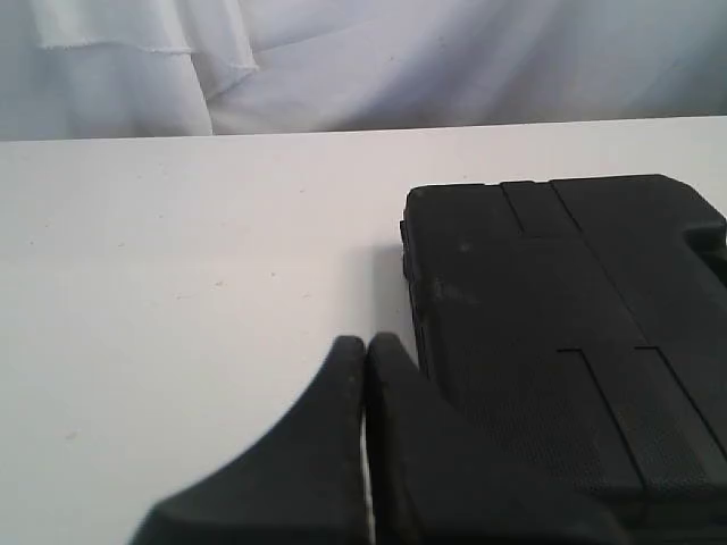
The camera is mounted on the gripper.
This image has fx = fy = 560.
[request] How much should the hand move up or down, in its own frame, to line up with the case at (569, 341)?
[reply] down by 7.0 centimetres
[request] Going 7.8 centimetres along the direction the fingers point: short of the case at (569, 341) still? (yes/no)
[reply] yes
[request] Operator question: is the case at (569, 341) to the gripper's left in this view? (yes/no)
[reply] no
